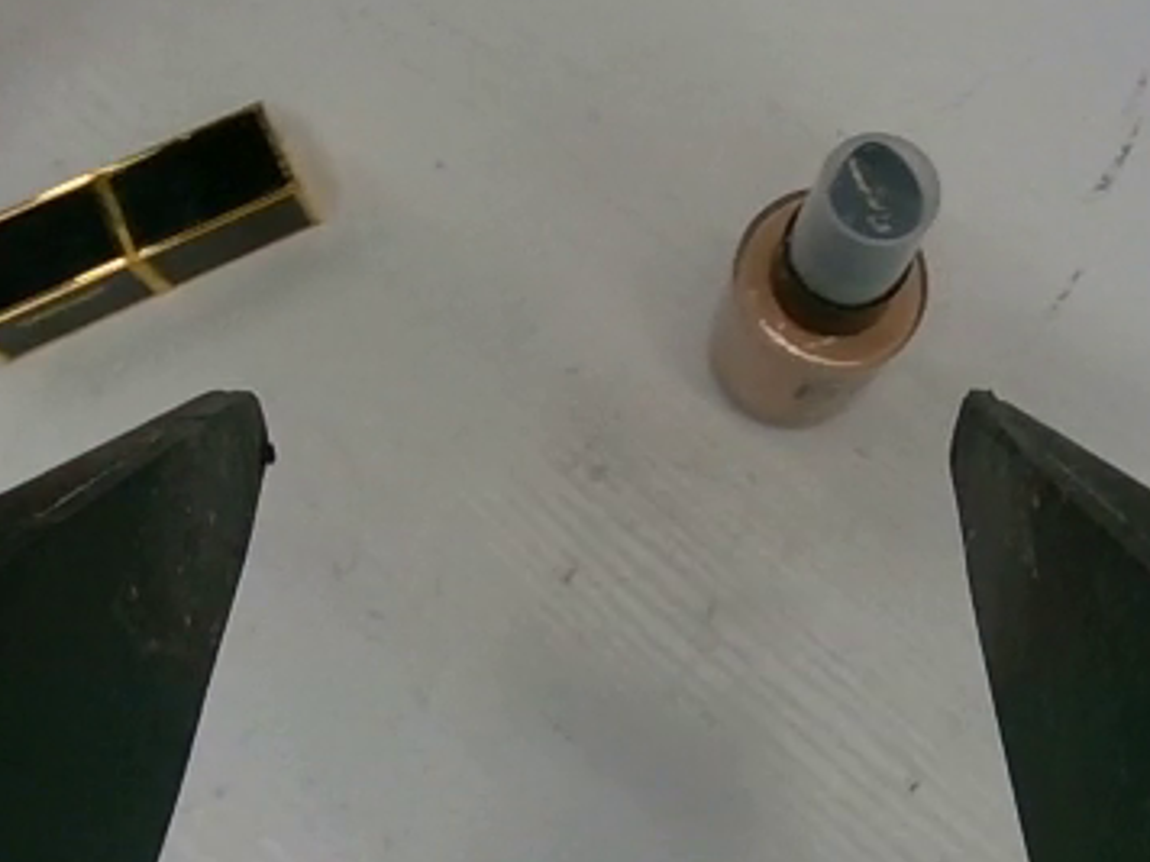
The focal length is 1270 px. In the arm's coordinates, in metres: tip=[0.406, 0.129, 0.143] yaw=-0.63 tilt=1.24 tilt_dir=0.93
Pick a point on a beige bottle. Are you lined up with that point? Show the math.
Beige bottle: at (825, 305)
Spot straight below the gripper: (592, 573)
Gap right in the picture ~ 0.038 m
Gap up in the picture ~ 0.038 m
Picture right, in the arm's axes = (cos(yaw), sin(yaw)) = (cos(-0.63), sin(-0.63)) = (0.808, -0.589)
Picture up, in the arm's axes = (-sin(yaw), cos(yaw)) = (0.589, 0.808)
Move = gap right * picture right + gap up * picture up = 0.038 * (0.808, -0.589) + 0.038 * (0.589, 0.808) = (0.053, 0.008) m
Target = tip + move = (0.406, 0.129) + (0.053, 0.008) = (0.459, 0.137) m
Distance to move = sqrt(0.053**2 + 0.008**2) = 0.054 m
Lined up (within 0.02 m)? 0.054 >= 0.02, so no
